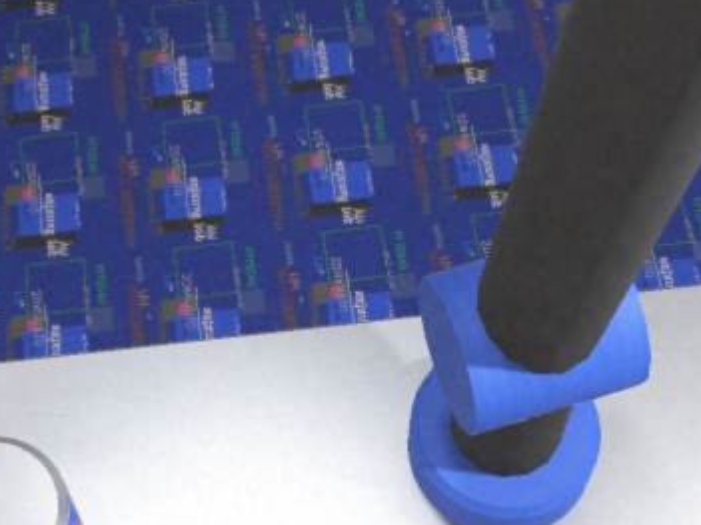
[request] What is the depth value of the spot at (368, 306), in metres? Leave out the unit.
[reply] 1.705
[request] distance camera the spot at (612, 152)
Answer in metres. Leave out the unit.
[reply] 0.442
[request] depth from camera for the spot at (446, 496)
Answer in metres. Leave out the unit.
[reply] 0.730
[request] which is deeper the spot at (434, 472) or the spot at (596, 328)
[reply] spot at (434, 472)
